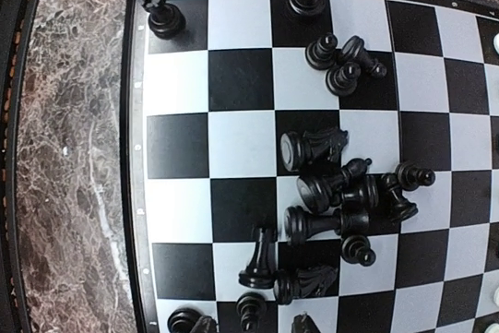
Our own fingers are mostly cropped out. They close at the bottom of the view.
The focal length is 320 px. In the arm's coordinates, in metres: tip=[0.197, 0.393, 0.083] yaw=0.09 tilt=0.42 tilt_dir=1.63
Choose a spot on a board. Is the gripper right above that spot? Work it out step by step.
Board: pixel (211, 97)
Where the gripper would land: (253, 283)
Error right in the picture ≈ -0.018 m
Error up in the picture ≈ 0.085 m
Picture right, in the arm's axes = (cos(yaw), sin(yaw)) = (cos(0.09), sin(0.09)) = (0.996, 0.090)
Picture up, in the arm's axes = (-sin(yaw), cos(yaw)) = (-0.090, 0.996)
Move = error right × picture right + error up × picture up = -0.018 × (0.996, 0.090) + 0.085 × (-0.090, 0.996) = (-0.026, 0.083) m
Goal = tip + move = (0.197, 0.393) + (-0.026, 0.083) = (0.171, 0.476) m
Length of the move = √((-0.026)² + 0.083²) = 0.087 m
Lined up (within 0.02 m)? 0.087 ≥ 0.02, so no
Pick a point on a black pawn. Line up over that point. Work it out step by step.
Black pawn: pixel (412, 177)
Where the gripper would land: (253, 283)
Error right in the picture ≈ 0.077 m
Error up in the picture ≈ 0.046 m
Picture right, in the arm's axes = (cos(yaw), sin(yaw)) = (cos(0.09), sin(0.09)) = (0.996, 0.090)
Picture up, in the arm's axes = (-sin(yaw), cos(yaw)) = (-0.090, 0.996)
Move = error right × picture right + error up × picture up = 0.077 × (0.996, 0.090) + 0.046 × (-0.090, 0.996) = (0.073, 0.053) m
Goal = tip + move = (0.197, 0.393) + (0.073, 0.053) = (0.270, 0.446) m
Length of the move = √(0.073² + 0.053²) = 0.090 m
Lined up before the move (within 0.02 m)? 0.090 ≥ 0.02, so no
